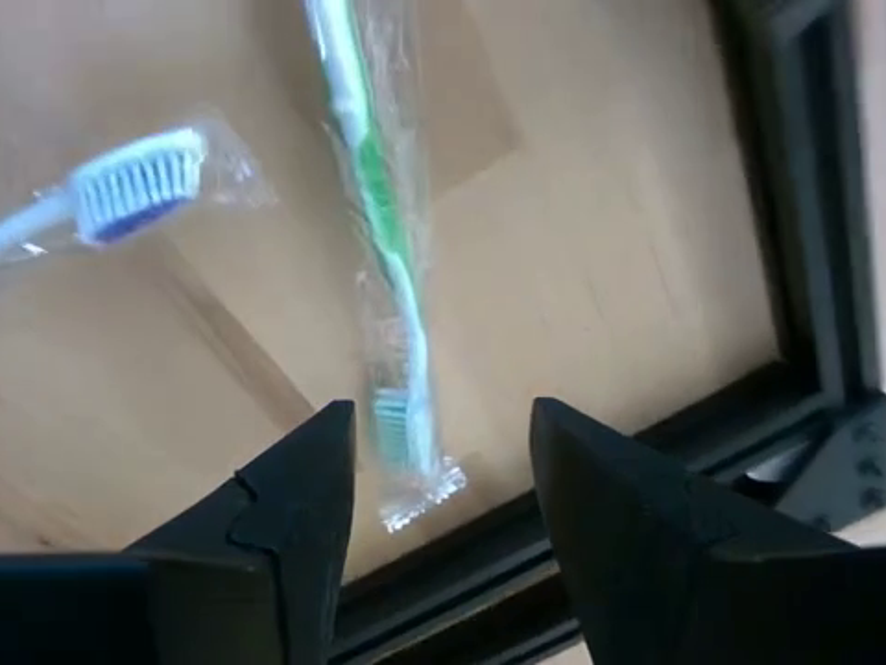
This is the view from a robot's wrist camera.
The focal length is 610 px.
The side of the gripper that the toothbrush seen at (137,181) is on is the left.
Counting only the direction the gripper points, the toothbrush seen at (137,181) is ahead of the jaw tips by 0.032 meters.
Going by the hand-eye camera, the hand must shift toward the toothbrush seen at (137,181) up.
